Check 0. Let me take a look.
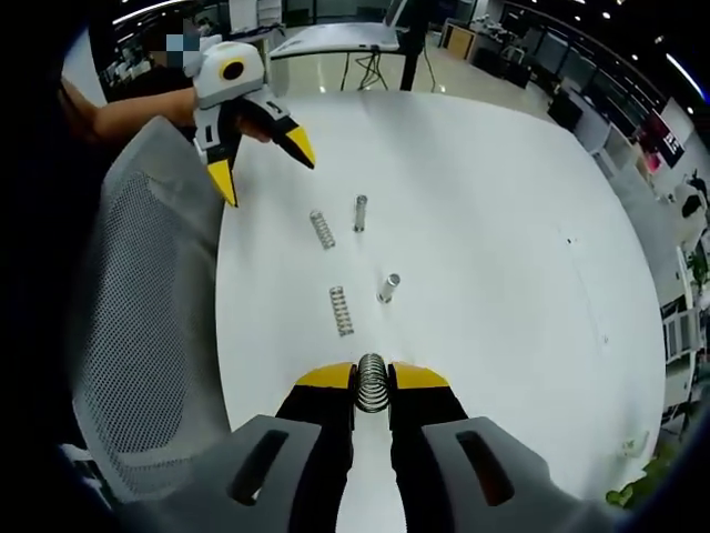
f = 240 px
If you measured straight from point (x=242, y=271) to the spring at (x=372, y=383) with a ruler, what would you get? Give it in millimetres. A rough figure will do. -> Close to 226 mm.
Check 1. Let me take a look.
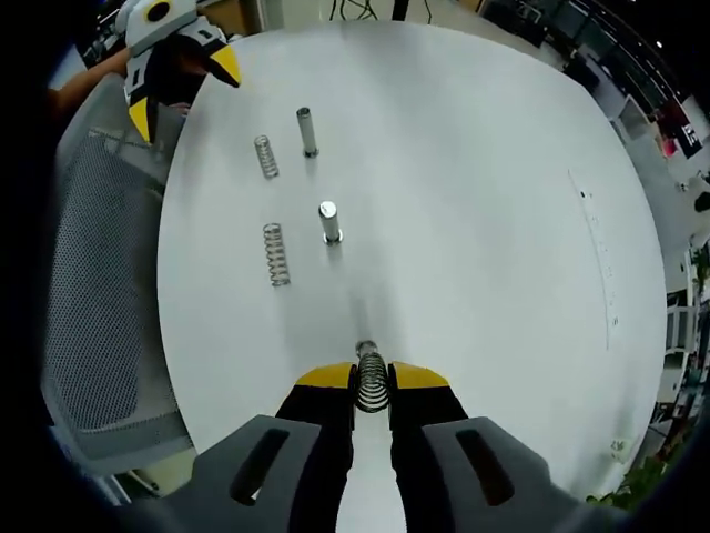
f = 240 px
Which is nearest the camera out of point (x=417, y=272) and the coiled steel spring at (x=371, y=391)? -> The closer one is the coiled steel spring at (x=371, y=391).
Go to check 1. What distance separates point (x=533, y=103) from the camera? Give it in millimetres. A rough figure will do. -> 282 mm or so.
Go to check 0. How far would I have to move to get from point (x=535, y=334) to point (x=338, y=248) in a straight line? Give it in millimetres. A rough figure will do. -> Roughly 293 mm.
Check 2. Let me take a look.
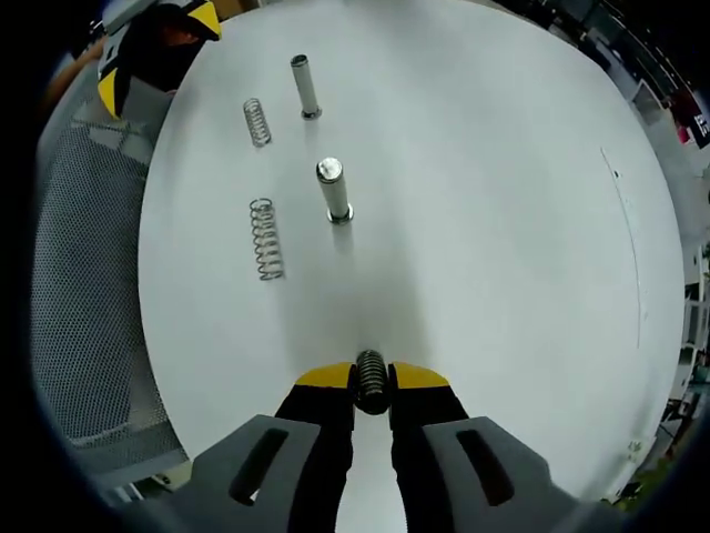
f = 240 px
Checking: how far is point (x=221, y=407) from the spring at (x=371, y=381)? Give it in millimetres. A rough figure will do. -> approx 125 mm
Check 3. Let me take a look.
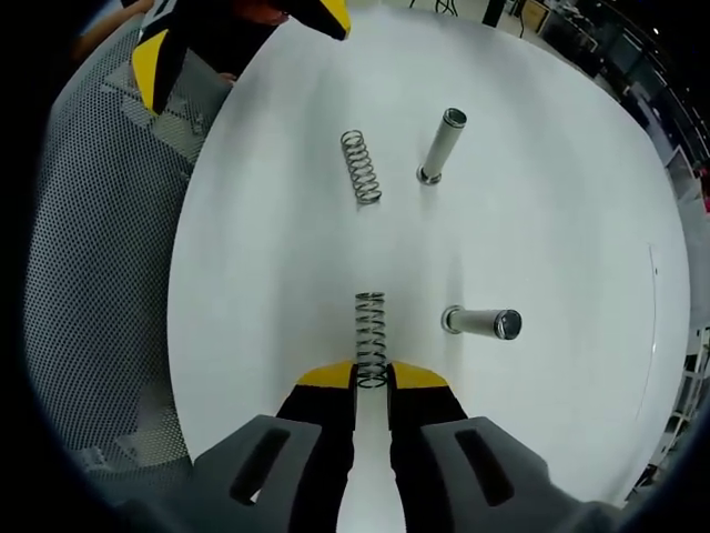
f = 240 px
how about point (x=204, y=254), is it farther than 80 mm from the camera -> Yes.
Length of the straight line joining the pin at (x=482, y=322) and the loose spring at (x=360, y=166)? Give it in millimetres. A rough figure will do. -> Estimated: 118 mm.
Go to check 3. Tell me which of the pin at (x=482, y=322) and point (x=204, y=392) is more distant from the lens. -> The more distant is point (x=204, y=392).
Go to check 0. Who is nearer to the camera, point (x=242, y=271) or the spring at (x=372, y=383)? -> The spring at (x=372, y=383), by the look of it.
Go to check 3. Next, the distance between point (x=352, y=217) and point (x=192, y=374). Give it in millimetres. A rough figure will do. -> Roughly 157 mm.
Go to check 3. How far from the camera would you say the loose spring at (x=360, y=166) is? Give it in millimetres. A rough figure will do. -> It's roughly 145 mm from the lens.
